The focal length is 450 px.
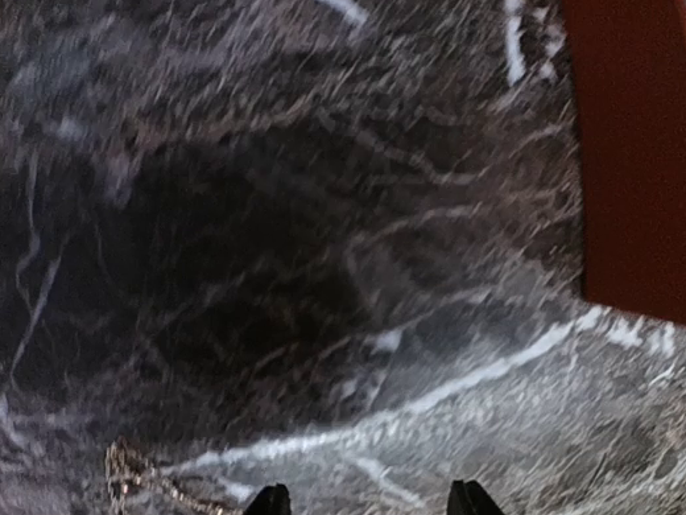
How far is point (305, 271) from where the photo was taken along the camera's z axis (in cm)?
13.4

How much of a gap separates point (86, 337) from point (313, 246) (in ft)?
0.26

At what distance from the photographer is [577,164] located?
0.14 m

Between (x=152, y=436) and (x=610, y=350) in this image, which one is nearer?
(x=152, y=436)

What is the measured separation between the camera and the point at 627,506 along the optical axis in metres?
0.16

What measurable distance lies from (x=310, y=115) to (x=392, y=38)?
0.04m

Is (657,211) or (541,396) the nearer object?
(657,211)

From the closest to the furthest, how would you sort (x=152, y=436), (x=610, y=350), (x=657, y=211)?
(x=657, y=211) < (x=152, y=436) < (x=610, y=350)

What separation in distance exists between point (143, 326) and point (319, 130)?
80mm

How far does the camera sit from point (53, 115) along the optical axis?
12.0 centimetres

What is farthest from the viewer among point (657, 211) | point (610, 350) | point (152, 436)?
point (610, 350)

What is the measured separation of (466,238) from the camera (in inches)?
5.51

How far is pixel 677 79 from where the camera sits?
0.09m

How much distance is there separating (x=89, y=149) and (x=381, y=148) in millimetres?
91

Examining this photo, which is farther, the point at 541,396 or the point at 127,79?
the point at 541,396

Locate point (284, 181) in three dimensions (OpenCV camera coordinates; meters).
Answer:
(-0.017, -0.022, 0.131)

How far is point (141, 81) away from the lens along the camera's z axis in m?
0.12

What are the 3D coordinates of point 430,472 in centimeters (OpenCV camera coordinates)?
(3.0, 7.4, 14.3)

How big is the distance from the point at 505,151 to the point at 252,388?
111 mm

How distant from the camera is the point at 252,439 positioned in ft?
0.44

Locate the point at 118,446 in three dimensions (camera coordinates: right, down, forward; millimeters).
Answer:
(-75, 62, 128)

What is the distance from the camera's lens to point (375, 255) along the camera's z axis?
0.14 metres

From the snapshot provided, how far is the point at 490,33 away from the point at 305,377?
0.423 ft
